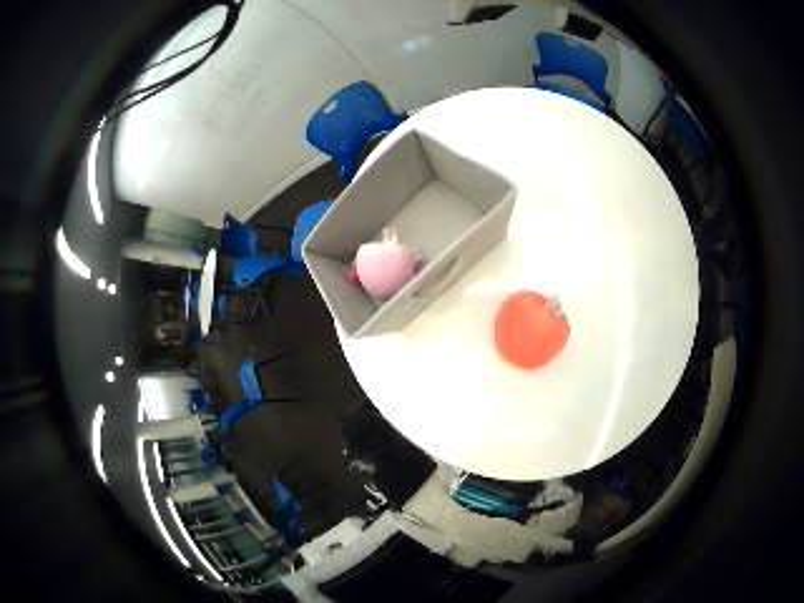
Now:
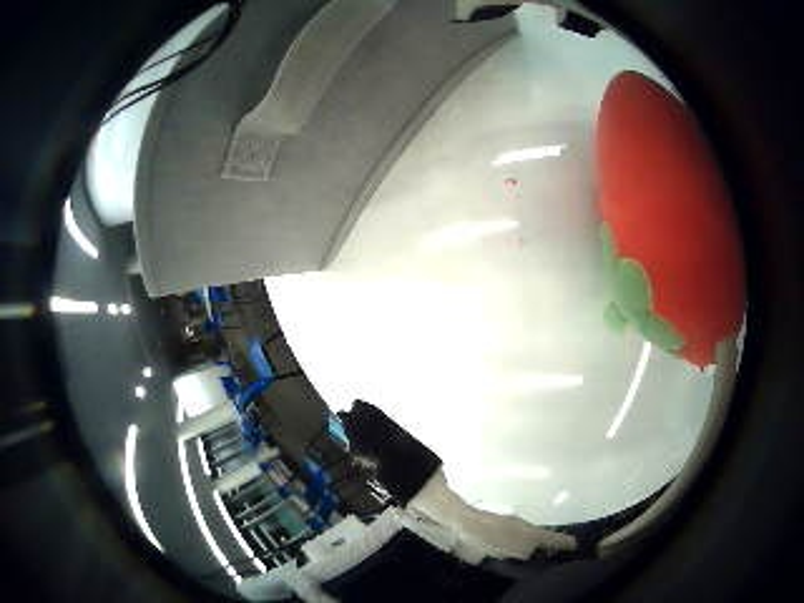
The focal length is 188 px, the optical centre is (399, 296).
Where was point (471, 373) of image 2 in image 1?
[459, 376]
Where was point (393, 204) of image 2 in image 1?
[436, 313]
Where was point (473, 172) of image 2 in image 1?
[466, 309]
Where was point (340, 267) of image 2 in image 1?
[406, 331]
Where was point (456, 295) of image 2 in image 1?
[456, 348]
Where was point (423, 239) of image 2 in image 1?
[446, 328]
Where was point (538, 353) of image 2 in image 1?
[482, 368]
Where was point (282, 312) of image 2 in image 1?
[351, 347]
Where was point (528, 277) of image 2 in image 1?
[479, 344]
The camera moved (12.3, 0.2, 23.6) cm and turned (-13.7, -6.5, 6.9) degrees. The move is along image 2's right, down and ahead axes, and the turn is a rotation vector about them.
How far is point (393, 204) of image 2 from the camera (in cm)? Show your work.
Same point in image 1: (436, 313)
Lens distortion: small
With the camera's turn undone = (436, 313) rotated by (13.7, 6.5, -6.9) degrees = (458, 262)
Shift in x = 458 - 393 = 65 px
Pixels from centre = 458 - 399 = 59 px
Depth = (focal length · move right - pixels from centre · move ahead) / shift = (188 · 12.3 - 59 · 23.6) / 65 = (2312.4 - 1392.4) / 65 = 920 / 65 = 14.2 cm
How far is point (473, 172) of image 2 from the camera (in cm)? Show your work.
Same point in image 1: (466, 309)
Lens distortion: too large to triangulate
Depth ≈ 10.0 cm
